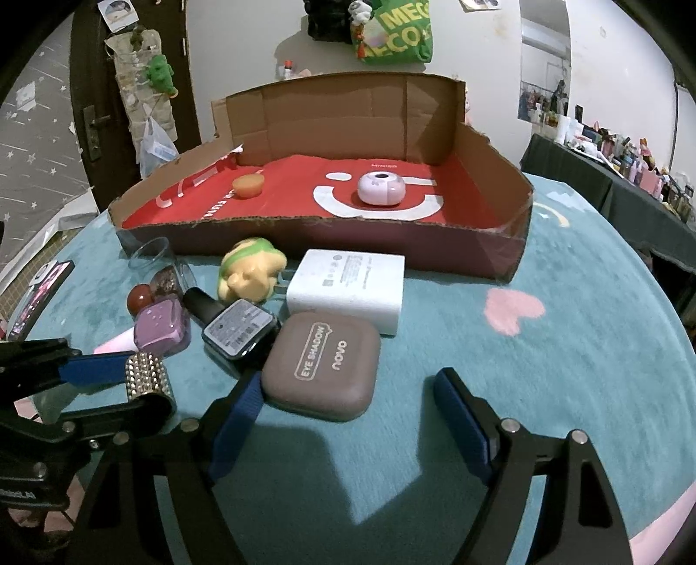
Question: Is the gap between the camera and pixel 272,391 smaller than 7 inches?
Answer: Yes

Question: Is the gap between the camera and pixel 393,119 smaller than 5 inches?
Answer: No

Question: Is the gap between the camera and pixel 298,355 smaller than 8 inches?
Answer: Yes

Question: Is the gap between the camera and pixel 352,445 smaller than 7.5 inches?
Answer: Yes

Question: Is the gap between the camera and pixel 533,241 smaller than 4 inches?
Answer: No

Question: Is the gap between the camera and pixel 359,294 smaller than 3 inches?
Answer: No

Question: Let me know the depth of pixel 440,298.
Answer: Approximately 6.1 inches

